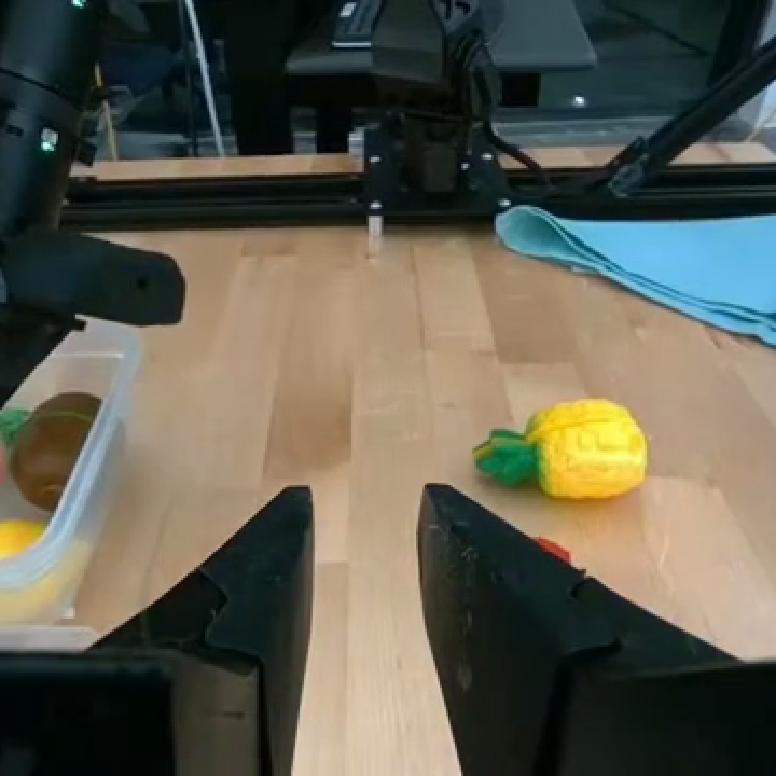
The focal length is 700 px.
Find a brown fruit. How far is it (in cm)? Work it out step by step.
Pixel: (48, 442)
Opposite edges: (25, 496), (70, 394)
Size in pixels = sqrt((70 - 25)**2 + (496 - 394)**2) = 111 px
Real size ~ 5.5 cm
Depth = focal length * real size / size in pixels = 700 * 5.5 / 111 = 34.7 cm
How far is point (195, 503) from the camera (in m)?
0.359
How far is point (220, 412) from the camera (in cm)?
41.5
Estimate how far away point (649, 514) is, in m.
0.338
